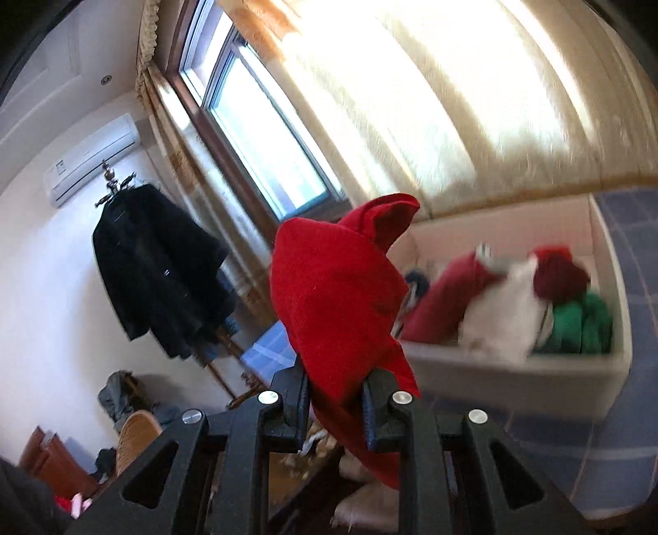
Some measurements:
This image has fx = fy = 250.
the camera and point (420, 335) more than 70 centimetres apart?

No

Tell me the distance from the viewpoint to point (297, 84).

58.3 centimetres

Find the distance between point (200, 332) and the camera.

117.2 centimetres

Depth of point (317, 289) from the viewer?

9.6 centimetres

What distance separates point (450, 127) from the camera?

44.3 centimetres

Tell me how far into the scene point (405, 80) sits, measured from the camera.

41.7 centimetres

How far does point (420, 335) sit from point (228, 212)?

133.4 centimetres

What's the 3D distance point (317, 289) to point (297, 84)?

78.1 centimetres

